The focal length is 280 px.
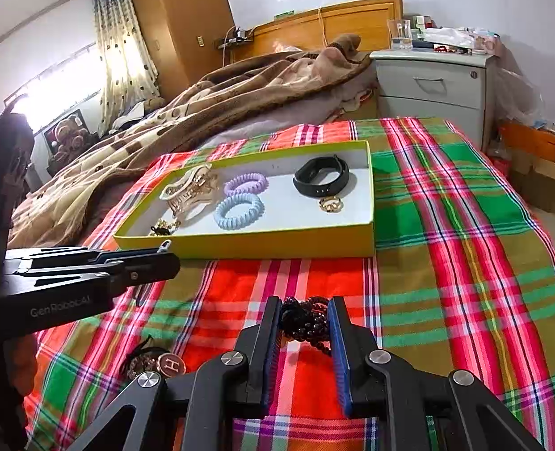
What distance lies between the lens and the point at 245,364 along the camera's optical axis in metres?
0.075

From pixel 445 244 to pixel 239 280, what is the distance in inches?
6.68

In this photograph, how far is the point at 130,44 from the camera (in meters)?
1.924

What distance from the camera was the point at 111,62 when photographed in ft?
6.264

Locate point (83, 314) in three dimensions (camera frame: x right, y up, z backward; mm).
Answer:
(-89, -39, -97)

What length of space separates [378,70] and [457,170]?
74.4 centimetres

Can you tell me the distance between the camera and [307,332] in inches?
4.67

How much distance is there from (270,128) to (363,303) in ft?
2.015

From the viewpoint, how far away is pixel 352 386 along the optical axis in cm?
6.6

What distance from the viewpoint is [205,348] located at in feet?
0.578

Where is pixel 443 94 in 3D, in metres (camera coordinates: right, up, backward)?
(0.511, 0.426, -0.683)

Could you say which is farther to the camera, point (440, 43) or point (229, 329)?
point (440, 43)

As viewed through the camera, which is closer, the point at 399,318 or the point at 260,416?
the point at 260,416

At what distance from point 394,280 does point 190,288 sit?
167 millimetres

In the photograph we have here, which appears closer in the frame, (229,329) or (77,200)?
(229,329)

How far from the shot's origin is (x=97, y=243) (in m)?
0.351

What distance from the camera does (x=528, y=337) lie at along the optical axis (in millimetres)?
107

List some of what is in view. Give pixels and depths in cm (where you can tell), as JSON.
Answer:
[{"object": "checked cloth", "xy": [461, 271], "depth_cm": 16.5}, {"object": "dark red bead bracelet", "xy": [304, 318]}]
